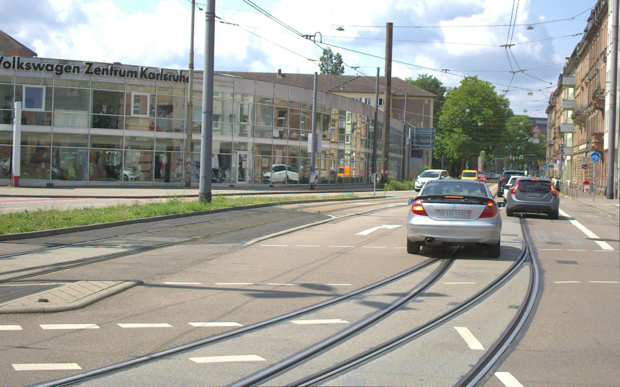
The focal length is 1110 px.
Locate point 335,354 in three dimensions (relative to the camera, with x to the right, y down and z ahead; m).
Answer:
(0.22, 1.34, 8.99)

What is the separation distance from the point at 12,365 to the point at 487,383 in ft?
11.5

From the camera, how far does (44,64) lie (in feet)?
207

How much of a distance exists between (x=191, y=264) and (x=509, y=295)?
15.7ft

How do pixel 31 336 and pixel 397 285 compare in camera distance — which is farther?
pixel 397 285

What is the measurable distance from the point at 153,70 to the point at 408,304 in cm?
5551

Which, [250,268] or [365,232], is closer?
[250,268]

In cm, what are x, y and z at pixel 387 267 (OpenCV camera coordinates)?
(119, 117, 1662)

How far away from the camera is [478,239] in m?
19.1

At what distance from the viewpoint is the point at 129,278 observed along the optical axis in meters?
13.4

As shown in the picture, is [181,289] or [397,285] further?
[397,285]

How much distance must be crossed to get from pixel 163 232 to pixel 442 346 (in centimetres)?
1334

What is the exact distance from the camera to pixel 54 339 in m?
9.39

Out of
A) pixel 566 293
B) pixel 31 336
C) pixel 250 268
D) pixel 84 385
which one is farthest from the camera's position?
pixel 250 268

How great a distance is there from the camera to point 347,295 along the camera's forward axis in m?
12.9

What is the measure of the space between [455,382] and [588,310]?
15.6 feet

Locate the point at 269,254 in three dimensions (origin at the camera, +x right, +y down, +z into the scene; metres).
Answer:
(-0.61, 1.04, 17.85)

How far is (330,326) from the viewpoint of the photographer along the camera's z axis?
34.4ft

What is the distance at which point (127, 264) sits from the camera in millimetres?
15439

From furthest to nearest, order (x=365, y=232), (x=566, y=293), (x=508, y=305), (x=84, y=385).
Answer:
(x=365, y=232) → (x=566, y=293) → (x=508, y=305) → (x=84, y=385)

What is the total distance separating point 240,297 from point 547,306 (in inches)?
137

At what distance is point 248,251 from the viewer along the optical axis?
1841cm

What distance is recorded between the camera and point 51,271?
47.6ft
